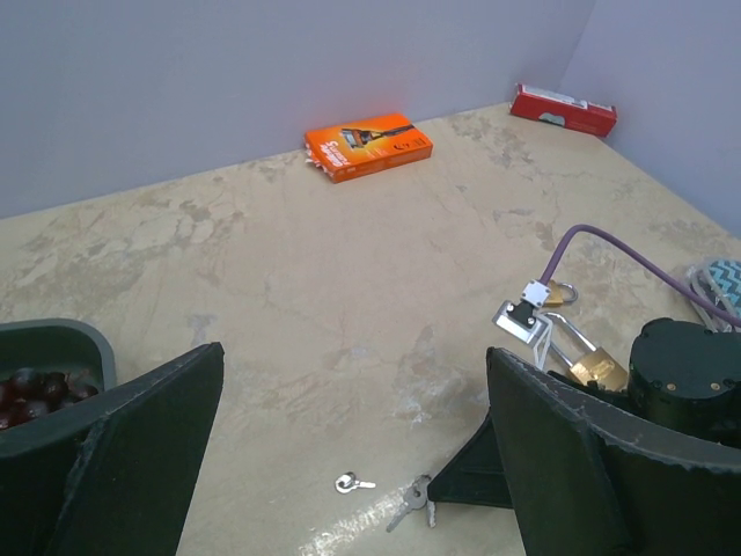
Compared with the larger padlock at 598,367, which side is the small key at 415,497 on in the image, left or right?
Left.
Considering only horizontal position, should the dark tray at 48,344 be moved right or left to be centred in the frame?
Right.
